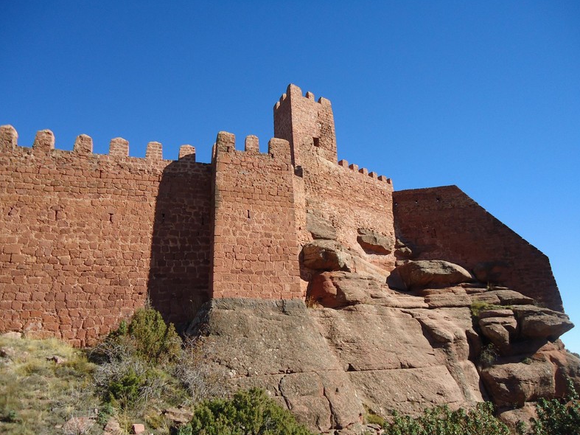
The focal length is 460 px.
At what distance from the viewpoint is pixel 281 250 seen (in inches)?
465

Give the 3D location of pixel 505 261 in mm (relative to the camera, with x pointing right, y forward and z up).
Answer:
(8135, 17345, -1657)

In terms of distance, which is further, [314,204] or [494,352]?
[314,204]

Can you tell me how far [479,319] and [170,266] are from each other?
9.17 m

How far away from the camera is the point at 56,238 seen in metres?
11.3

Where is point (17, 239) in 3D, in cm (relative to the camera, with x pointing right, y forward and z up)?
(-657, 1102, -54)

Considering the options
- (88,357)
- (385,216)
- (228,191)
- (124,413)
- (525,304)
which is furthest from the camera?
(385,216)

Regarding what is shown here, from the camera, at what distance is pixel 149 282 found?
11.6m

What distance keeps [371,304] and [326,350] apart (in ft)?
9.08

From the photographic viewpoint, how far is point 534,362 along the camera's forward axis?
12.9m

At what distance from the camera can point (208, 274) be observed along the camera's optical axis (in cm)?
1197

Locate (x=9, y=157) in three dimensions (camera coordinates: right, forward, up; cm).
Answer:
(-716, 1167, 153)

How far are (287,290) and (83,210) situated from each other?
561 centimetres

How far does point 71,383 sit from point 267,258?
16.8 ft

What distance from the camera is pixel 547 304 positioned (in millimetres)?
16017

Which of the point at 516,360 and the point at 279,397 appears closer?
the point at 279,397

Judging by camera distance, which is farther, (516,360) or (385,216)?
(385,216)

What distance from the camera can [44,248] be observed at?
36.7ft

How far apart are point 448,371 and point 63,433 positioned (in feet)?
29.9

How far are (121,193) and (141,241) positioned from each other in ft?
4.65

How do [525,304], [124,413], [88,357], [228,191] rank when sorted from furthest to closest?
[525,304], [228,191], [88,357], [124,413]

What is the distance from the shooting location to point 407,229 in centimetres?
1970

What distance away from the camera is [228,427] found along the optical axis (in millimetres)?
7566
